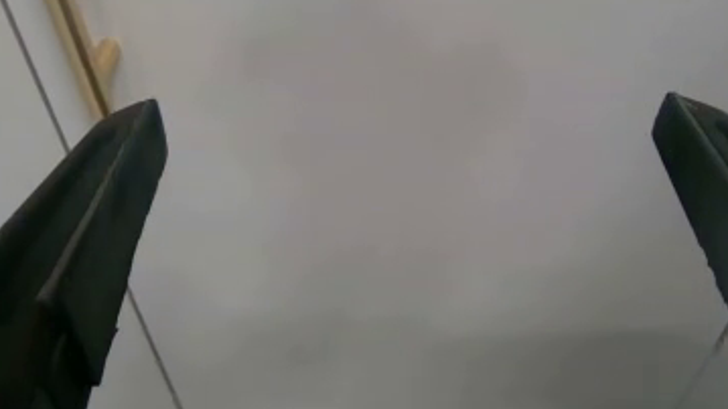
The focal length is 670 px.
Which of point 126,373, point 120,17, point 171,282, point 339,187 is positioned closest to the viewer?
point 120,17

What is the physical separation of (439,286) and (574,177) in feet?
0.364

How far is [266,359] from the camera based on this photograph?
0.463m

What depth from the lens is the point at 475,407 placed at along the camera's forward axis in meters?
0.524

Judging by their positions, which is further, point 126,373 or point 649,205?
point 126,373

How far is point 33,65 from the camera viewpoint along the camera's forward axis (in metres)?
0.269

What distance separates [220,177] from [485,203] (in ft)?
0.436

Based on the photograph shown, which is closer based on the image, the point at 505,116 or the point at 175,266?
the point at 505,116

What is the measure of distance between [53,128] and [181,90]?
67 millimetres

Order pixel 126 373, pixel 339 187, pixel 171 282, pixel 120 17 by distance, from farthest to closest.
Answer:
pixel 126 373 > pixel 171 282 > pixel 339 187 > pixel 120 17

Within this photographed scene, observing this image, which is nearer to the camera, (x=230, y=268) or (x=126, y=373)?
(x=230, y=268)

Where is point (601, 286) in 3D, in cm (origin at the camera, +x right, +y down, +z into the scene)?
(14.0, 4.8, 39.6)

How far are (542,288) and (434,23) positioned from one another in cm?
20.1

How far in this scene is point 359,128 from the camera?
29.7 cm

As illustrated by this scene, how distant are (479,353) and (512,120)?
213 mm

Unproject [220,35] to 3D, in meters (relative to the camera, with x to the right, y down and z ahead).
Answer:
(-0.057, -0.068, 0.258)

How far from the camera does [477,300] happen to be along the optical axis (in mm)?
405

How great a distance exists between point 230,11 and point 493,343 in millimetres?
292

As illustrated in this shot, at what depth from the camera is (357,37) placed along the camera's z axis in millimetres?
259

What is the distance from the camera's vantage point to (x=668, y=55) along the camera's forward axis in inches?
10.49

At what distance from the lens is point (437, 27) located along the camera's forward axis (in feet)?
0.837

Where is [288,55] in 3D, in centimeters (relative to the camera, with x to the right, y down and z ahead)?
(-3.1, -6.1, 26.5)

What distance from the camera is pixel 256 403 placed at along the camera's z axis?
0.516 metres
